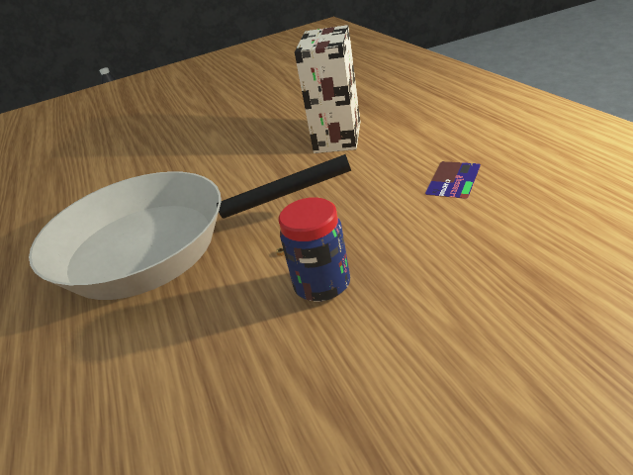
point [66, 321]/the box at [328, 88] closer to camera: point [66, 321]
line length the pan at [147, 230] to the card at [453, 179]: 41.6 cm
spatial distance the box at [328, 88] to the jar at [315, 248]: 33.8 cm
